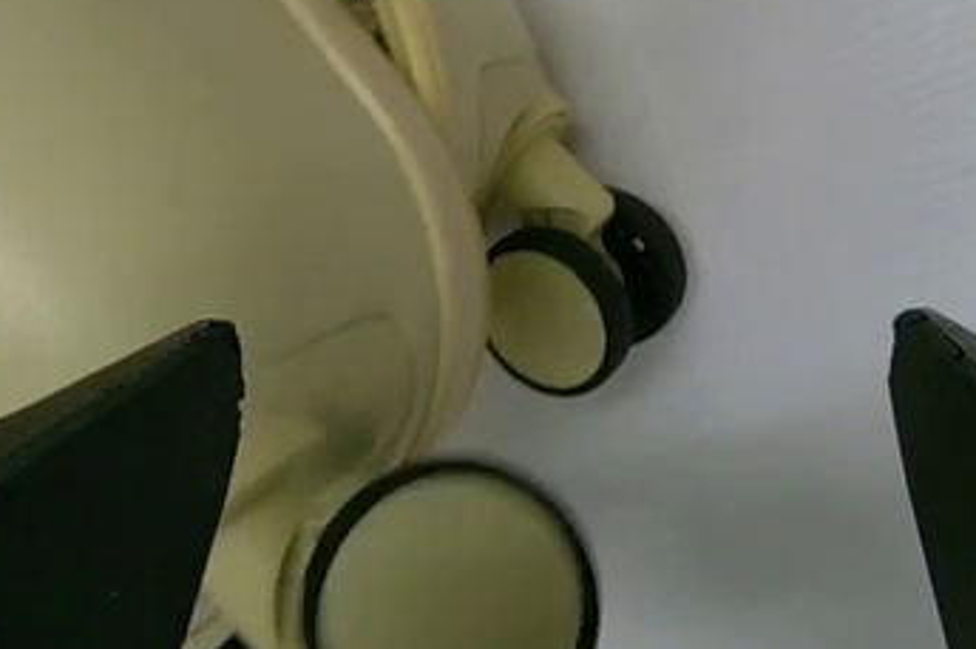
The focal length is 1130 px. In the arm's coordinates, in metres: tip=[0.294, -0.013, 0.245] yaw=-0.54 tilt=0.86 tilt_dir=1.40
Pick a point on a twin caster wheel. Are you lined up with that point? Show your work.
Twin caster wheel: at (577, 298)
Where the gripper would land if lowered vertically: (867, 193)
Offset right in the image ≈ -0.074 m
Offset up in the image ≈ -0.028 m
Image right, in the arm's axes = (cos(yaw), sin(yaw)) = (cos(-0.54), sin(-0.54)) = (0.858, -0.514)
Image up, in the arm's axes = (-sin(yaw), cos(yaw)) = (0.514, 0.858)
Move = offset right · image right + offset up · image up = -0.074 · (0.858, -0.514) + (-0.028) · (0.514, 0.858) = (-0.078, 0.014) m
New position = tip + move = (0.294, -0.013) + (-0.078, 0.014) = (0.216, 0.001) m
Distance to move = √((-0.078)² + 0.014²) = 0.079 m
Lined up (within 0.02 m)? 0.079 ≥ 0.02, so no
